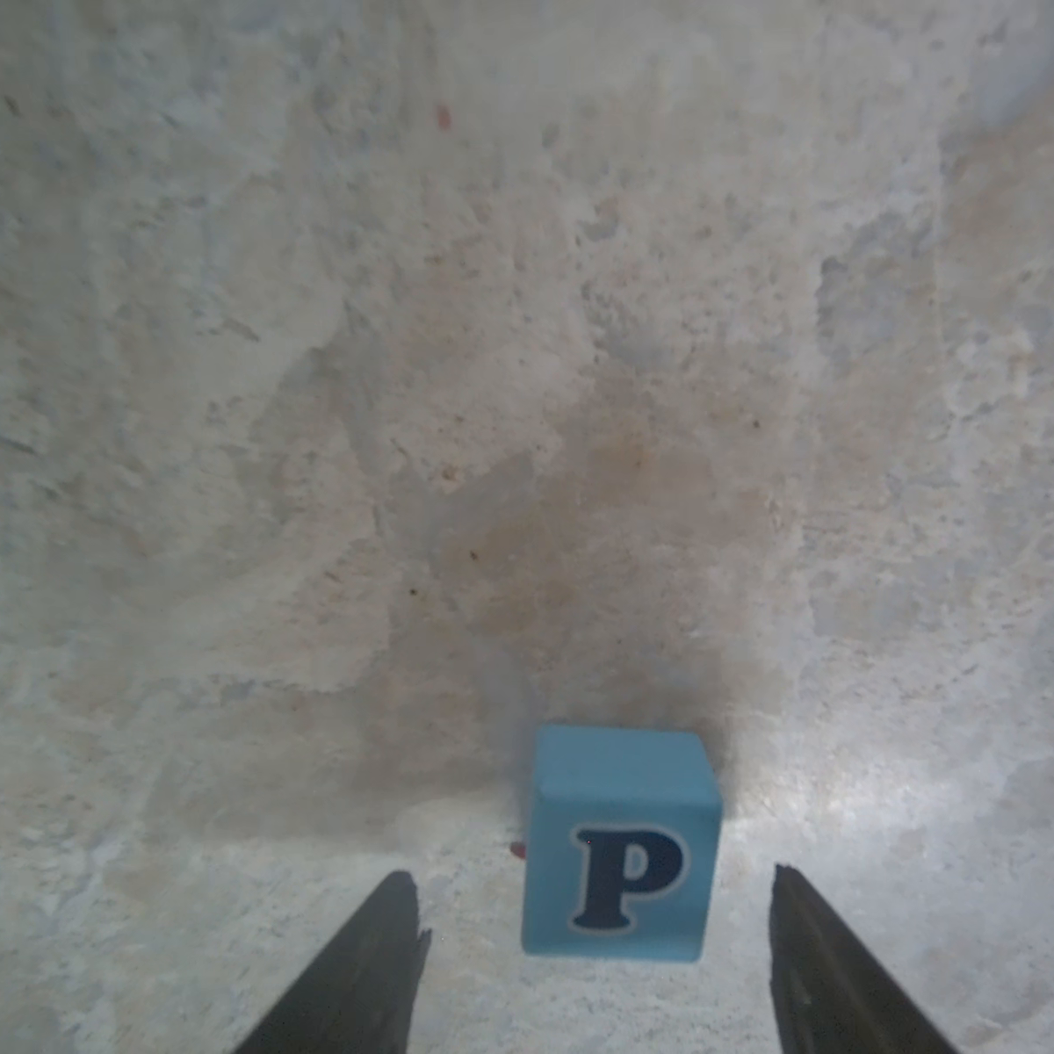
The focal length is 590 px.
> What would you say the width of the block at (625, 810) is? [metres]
0.027
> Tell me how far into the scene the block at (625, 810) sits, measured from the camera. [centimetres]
8.4
